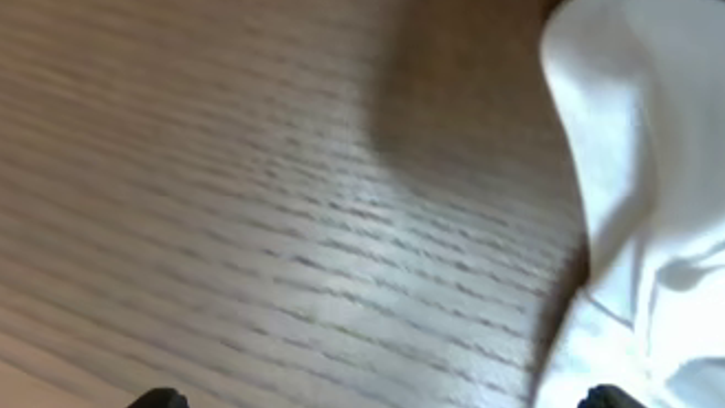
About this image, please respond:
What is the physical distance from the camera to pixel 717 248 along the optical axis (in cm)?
13.5

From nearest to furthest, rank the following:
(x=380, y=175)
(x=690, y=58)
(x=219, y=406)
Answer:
(x=690, y=58), (x=380, y=175), (x=219, y=406)

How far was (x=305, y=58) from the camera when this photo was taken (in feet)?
0.48

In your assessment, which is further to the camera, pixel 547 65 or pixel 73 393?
pixel 73 393

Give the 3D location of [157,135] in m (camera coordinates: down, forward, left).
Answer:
(-0.015, 0.159, 0.045)

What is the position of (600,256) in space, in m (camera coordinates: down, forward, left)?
(0.011, 0.143, -0.048)

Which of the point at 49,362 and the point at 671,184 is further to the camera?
the point at 49,362

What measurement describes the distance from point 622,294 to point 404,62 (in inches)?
2.45

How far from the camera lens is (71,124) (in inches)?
6.42

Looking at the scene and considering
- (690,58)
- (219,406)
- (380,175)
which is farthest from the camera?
(219,406)

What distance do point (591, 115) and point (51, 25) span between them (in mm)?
116

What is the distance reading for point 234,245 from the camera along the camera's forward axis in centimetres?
16.4

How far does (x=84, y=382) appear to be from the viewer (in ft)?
0.60

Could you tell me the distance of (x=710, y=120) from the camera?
13.0cm

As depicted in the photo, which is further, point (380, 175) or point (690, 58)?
point (380, 175)

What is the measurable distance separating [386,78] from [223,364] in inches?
3.14

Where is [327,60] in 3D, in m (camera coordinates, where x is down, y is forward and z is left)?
(-0.029, 0.146, 0.007)

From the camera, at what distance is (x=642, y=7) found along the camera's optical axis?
0.410ft

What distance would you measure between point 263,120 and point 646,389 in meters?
0.10

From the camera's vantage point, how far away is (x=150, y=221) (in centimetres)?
16.6

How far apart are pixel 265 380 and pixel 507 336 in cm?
5.8

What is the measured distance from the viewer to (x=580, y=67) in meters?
0.13
